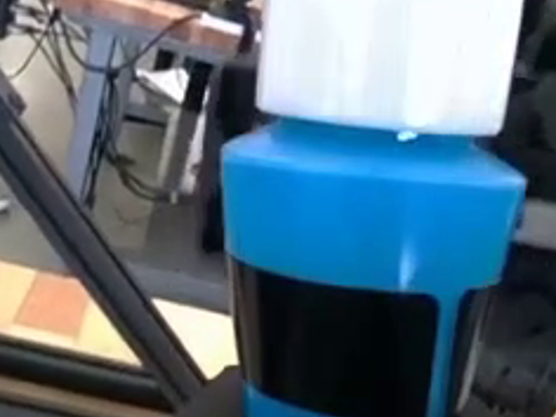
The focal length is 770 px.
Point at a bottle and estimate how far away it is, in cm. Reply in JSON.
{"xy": [373, 203], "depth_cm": 7.1}
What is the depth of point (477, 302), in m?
0.08
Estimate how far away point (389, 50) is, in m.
0.07
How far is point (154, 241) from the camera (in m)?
2.06
